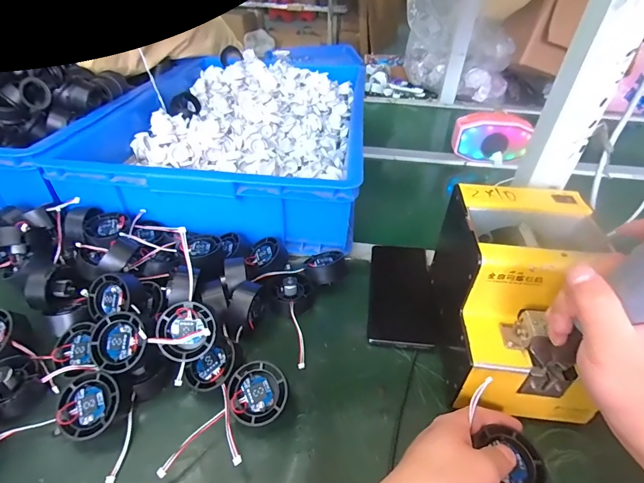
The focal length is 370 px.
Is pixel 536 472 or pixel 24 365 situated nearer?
pixel 536 472

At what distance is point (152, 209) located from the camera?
1.667 ft

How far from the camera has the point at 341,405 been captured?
346 mm

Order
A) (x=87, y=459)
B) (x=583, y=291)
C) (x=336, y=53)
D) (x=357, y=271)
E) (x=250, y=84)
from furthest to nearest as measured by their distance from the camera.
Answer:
(x=336, y=53)
(x=250, y=84)
(x=357, y=271)
(x=87, y=459)
(x=583, y=291)

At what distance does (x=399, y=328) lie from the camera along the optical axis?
0.420 m

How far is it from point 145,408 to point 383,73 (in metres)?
1.078

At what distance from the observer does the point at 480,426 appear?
0.297 meters

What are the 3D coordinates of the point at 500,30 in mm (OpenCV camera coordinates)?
(445, -524, 910)

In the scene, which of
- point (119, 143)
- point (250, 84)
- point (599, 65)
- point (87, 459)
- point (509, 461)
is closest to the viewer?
point (509, 461)

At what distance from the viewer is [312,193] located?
451mm

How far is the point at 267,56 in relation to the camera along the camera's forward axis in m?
1.368

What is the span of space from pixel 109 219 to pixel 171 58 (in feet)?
1.770

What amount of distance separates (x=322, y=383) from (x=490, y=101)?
1.015 metres

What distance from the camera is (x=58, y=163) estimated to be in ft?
1.542

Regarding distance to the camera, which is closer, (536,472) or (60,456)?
(536,472)

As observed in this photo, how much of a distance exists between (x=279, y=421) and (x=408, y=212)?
1.282m

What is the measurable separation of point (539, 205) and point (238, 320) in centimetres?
32.6

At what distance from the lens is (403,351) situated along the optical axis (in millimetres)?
397

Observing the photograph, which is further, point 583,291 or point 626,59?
point 626,59

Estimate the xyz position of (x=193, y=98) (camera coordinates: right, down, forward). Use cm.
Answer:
(-27.3, -30.4, 77.8)

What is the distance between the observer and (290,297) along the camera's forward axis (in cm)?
43.7

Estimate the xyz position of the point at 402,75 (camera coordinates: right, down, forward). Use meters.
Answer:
(0.259, -0.531, 1.172)

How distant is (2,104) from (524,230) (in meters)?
0.779
